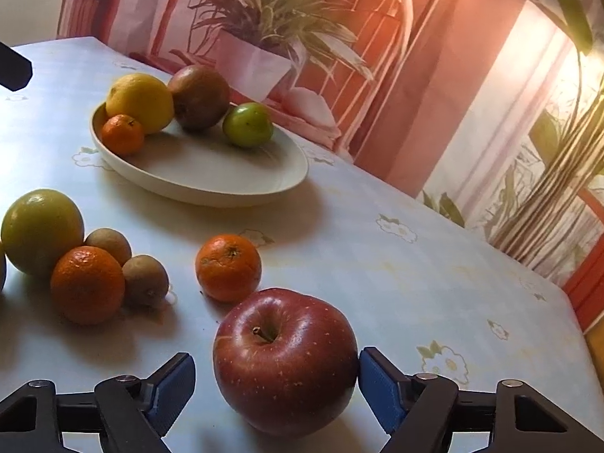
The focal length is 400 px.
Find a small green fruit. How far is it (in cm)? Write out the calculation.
Pixel: (247, 125)
Edges: (224, 134), (270, 119)
Span in the image = √((270 − 224)² + (134 − 119)²) = 48 px
Physical span ≈ 4.7 cm
Depth = focal length × physical span ÷ span in the image = 400 × 4.7 ÷ 48 = 39.2 cm
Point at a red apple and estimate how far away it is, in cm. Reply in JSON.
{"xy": [285, 359], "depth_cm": 12.1}
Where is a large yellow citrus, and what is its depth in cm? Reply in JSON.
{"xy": [140, 99], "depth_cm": 30.9}
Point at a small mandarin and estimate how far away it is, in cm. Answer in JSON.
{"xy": [124, 133], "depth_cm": 29.2}
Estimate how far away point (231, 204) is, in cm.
28.5
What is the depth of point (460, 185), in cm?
54.3
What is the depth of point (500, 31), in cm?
40.0
